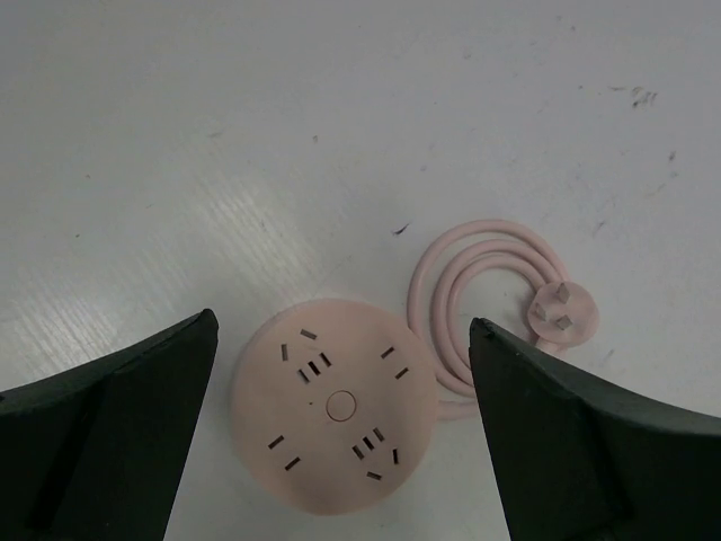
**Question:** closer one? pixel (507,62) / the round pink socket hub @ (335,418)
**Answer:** the round pink socket hub @ (335,418)

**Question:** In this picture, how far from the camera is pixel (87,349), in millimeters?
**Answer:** 204 mm

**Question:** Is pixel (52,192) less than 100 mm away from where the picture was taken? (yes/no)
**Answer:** no

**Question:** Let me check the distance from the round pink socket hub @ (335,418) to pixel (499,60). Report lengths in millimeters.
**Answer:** 239 mm

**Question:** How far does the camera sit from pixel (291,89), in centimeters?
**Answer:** 24.0 cm

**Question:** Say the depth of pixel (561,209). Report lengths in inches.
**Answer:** 11.2 in

